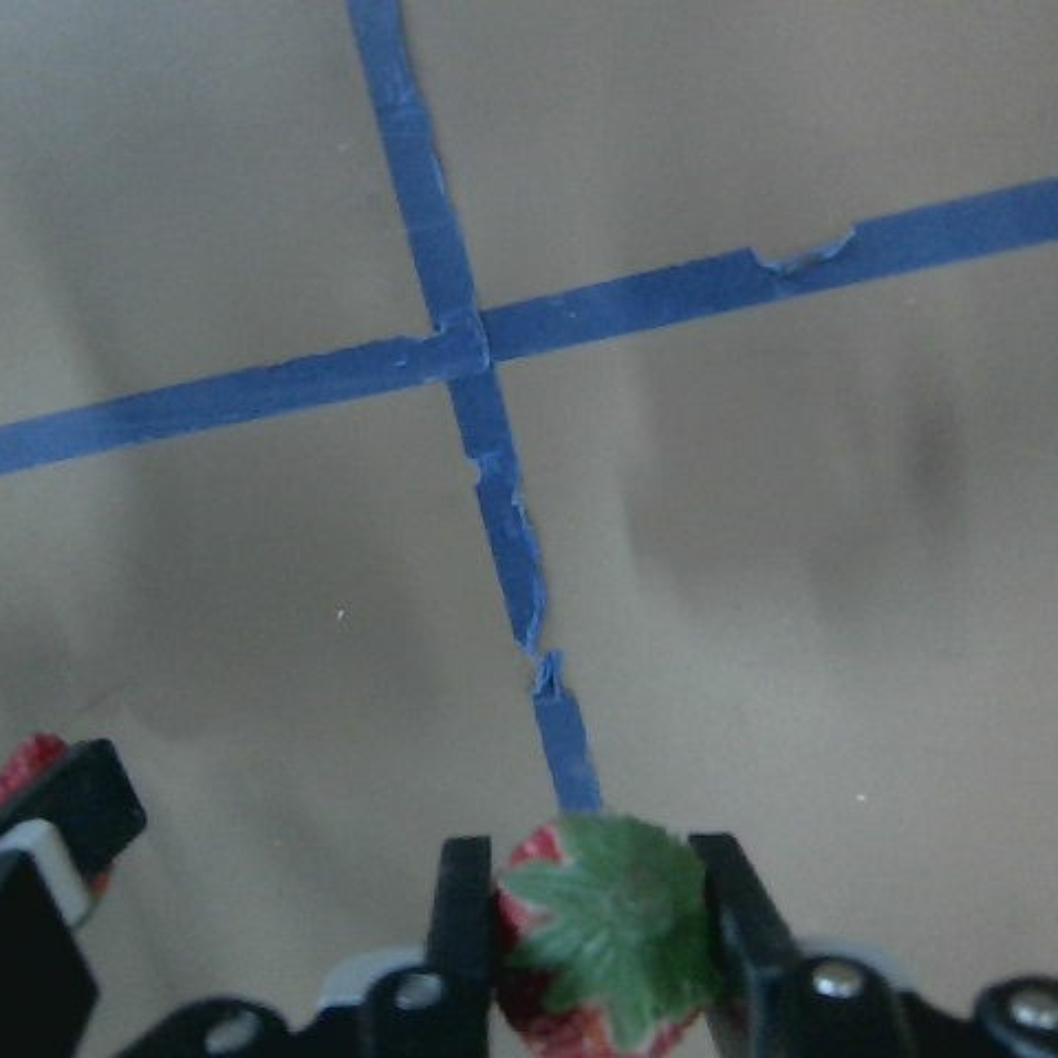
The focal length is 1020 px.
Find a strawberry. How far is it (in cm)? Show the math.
Position in the image: (607, 975)
Edges: (499, 938), (711, 933)
Size in pixels = sqrt((711 - 499)**2 + (938 - 933)**2) = 212 px
Physical size ~ 2.8 cm
Distance from the camera = focal length * physical size / size in pixels = 1020 * 2.8 / 212 = 13.5 cm
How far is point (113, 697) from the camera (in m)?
0.23
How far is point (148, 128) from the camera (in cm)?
18.8
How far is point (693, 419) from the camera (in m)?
0.18
